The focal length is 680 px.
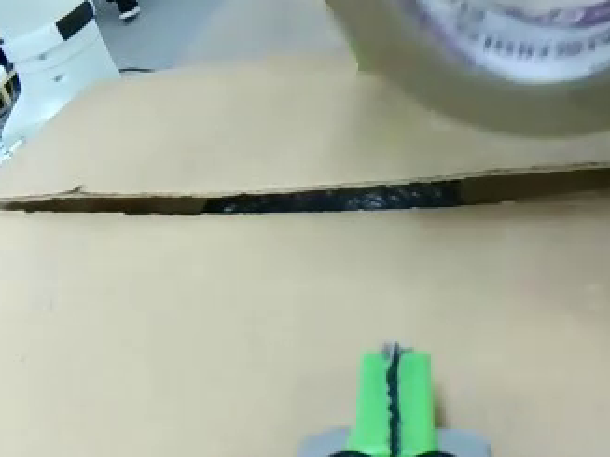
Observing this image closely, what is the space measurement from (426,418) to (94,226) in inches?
7.05

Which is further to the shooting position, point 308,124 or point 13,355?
point 308,124

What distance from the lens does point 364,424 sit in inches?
4.99

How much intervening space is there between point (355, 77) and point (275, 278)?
0.12 meters

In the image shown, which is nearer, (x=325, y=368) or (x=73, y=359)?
(x=325, y=368)

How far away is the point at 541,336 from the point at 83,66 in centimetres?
66.9

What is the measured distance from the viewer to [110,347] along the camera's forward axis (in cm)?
20.7

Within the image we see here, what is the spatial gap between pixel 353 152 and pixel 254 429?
0.389 feet

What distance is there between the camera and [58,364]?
0.21 metres

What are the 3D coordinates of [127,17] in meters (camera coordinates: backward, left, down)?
(-3.358, 0.959, -1.112)

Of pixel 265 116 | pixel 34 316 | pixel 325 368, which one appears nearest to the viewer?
pixel 325 368

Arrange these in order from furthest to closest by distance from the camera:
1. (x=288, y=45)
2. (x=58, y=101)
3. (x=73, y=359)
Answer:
(x=58, y=101), (x=288, y=45), (x=73, y=359)

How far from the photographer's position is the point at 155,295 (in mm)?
221

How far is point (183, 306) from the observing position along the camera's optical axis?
21.3 centimetres

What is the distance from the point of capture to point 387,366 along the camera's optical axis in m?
0.14

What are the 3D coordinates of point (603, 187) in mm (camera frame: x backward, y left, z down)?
(-205, -99, -13)

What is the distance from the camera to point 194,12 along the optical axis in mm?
3140

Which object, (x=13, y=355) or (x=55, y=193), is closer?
(x=13, y=355)

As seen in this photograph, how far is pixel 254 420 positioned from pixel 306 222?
0.275ft

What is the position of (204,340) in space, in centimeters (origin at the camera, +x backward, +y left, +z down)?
(-19.9, 3.1, 3.4)

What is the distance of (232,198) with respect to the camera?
0.25m

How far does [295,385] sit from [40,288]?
0.398ft

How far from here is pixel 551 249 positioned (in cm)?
19.1
